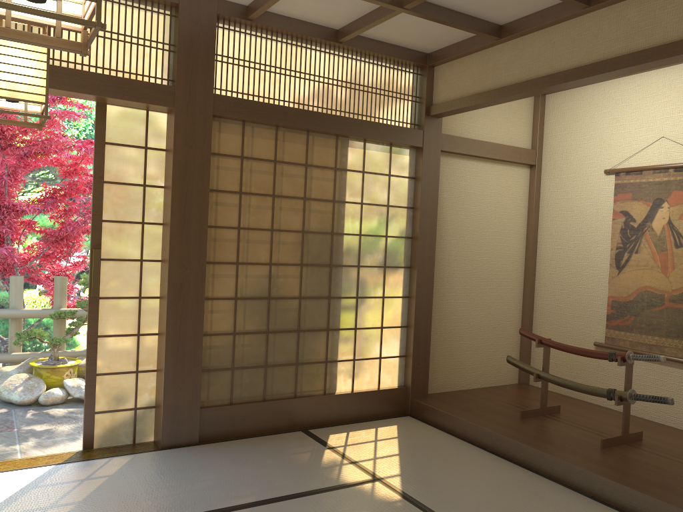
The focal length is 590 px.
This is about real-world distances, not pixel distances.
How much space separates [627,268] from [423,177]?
1.82 metres

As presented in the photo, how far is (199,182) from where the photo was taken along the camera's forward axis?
393 centimetres

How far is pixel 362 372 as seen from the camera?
4.78m

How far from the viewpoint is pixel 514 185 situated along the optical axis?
5542 mm

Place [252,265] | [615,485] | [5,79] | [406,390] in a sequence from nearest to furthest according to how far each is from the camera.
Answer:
[5,79], [615,485], [252,265], [406,390]

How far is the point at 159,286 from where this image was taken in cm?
402

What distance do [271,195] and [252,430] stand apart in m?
1.70

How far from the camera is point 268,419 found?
432cm

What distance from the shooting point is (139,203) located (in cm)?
393

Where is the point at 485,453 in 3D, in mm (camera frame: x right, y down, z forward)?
(993, 1362, 4088)

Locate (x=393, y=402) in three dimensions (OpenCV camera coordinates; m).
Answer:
(0.43, 1.21, 4.89)

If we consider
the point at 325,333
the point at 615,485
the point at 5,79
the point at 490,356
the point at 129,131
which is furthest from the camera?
the point at 490,356

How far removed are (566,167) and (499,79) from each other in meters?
1.51

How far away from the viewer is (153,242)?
399 cm

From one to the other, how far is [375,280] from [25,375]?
3227 millimetres

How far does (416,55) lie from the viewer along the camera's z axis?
189 inches

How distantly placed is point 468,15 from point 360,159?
1.30 m

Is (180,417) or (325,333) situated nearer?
(180,417)

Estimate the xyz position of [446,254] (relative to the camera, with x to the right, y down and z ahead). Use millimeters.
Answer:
(915, -15, 5153)

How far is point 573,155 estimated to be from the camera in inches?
209

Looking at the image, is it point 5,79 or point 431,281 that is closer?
point 5,79

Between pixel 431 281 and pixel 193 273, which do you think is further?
pixel 431 281

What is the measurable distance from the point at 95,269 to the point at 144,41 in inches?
58.5
